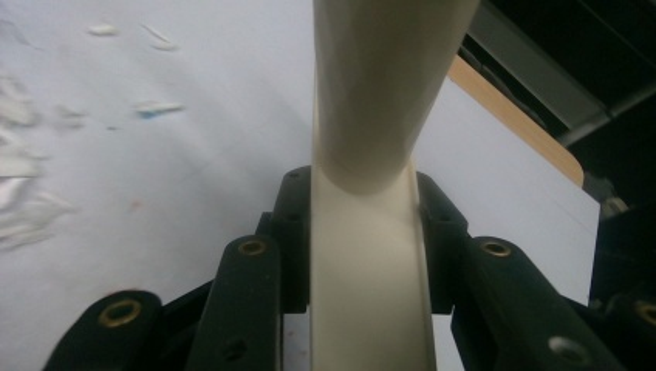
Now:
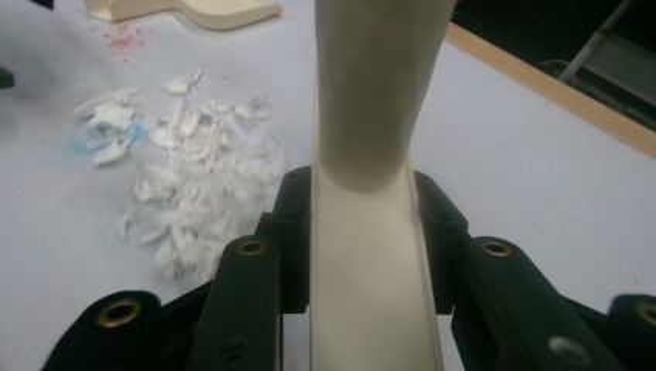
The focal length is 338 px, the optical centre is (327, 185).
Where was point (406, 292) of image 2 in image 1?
moved
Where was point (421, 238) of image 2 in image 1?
moved
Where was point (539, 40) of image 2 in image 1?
out of view
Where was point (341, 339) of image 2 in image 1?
moved
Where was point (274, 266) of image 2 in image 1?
on the gripper
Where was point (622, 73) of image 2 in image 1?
[480, 30]
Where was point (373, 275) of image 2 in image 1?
moved
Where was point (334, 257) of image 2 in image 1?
moved
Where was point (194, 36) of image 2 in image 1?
out of view
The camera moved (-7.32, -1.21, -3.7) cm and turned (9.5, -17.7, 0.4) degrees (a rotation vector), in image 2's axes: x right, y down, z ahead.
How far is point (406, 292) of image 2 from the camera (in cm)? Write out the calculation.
Same point in image 1: it moved, so can't triangulate
Depth by eye ~ 7.4 cm
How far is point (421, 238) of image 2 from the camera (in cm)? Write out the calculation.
Same point in image 1: it moved, so can't triangulate
Depth by eye ~ 8.1 cm
